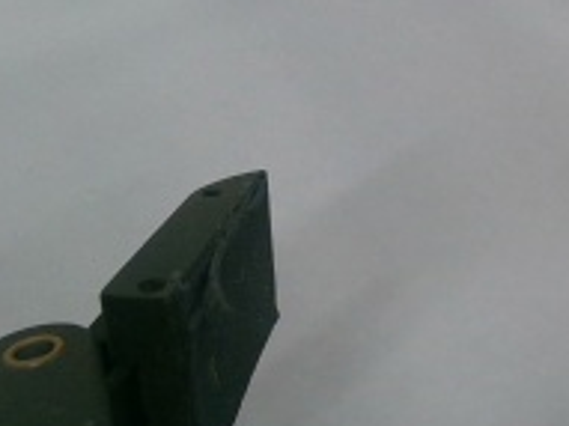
the surface at column 81, row 126 distance from viewpoint	17.4 centimetres
camera range to the surface at column 224, row 326	8.2 centimetres
estimated depth of the surface at column 189, row 171	17.2 centimetres
camera range to the surface at column 123, row 314	7.2 centimetres
camera depth of the surface at column 320, row 13	20.4 centimetres
viewer distance to the surface at column 433, row 19	21.0 centimetres
depth reading for the surface at column 290, row 99	18.7 centimetres
